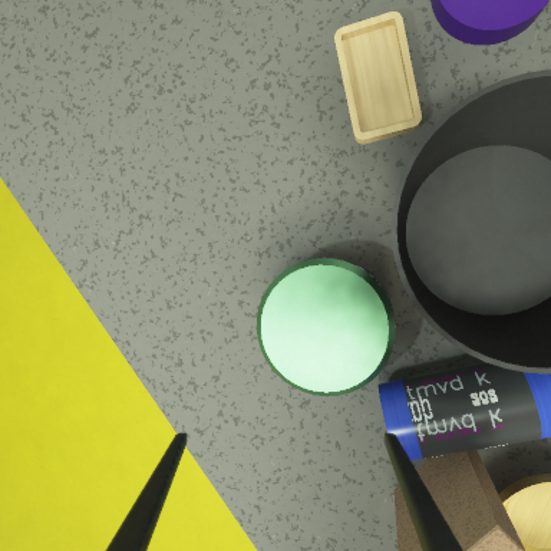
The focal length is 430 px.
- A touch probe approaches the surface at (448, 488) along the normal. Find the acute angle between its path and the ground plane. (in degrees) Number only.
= 0
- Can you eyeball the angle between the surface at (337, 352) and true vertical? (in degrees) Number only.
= 90
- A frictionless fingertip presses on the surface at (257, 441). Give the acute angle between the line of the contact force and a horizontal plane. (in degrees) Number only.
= 90
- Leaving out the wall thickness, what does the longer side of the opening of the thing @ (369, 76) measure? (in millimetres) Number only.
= 62
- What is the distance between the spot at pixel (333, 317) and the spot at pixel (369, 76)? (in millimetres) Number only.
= 153
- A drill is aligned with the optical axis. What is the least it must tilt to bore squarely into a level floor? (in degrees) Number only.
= 14
